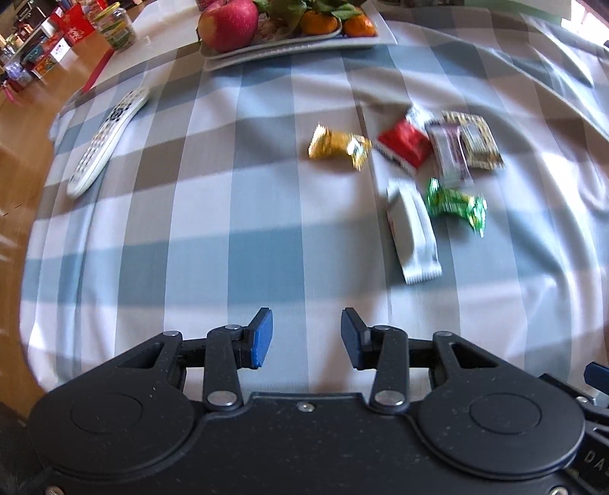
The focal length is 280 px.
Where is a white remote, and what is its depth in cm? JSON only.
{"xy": [106, 138], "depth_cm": 27.6}
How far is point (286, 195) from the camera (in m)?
0.241
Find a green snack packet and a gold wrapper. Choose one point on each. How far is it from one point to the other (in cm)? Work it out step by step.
Green snack packet: pixel (440, 200), depth ≈ 20.7 cm
Gold wrapper: pixel (328, 143), depth ≈ 23.8 cm
Difference across the image ≈ 10.3 cm
Depth difference = 23.8 − 20.7 = 3.1 cm
Distance = √(difference across the image² + depth difference²) = √(10.3² + 3.1²) = 10.8 cm
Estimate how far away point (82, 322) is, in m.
0.231
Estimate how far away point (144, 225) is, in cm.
25.4
